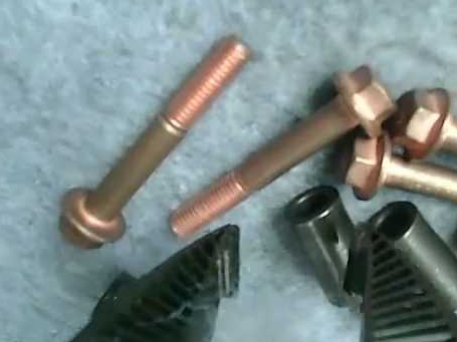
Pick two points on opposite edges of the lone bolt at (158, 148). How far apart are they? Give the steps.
True size ≈ 7.3 cm
Edge pixels: (68, 240), (247, 60)
Apparent size = √((247 − 68)² + (240 − 60)²) = 254 px
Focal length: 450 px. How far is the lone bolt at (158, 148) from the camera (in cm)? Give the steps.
Depth = focal length × true size ÷ apparent size = 450 × 7.3 ÷ 254 = 12.9 cm
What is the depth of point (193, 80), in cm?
12.1
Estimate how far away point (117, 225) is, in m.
0.136
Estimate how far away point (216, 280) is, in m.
0.108
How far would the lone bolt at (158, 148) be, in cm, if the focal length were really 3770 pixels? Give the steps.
Depth = focal length × true size ÷ apparent size = 3770 × 7.3 ÷ 254 = 108.4 cm
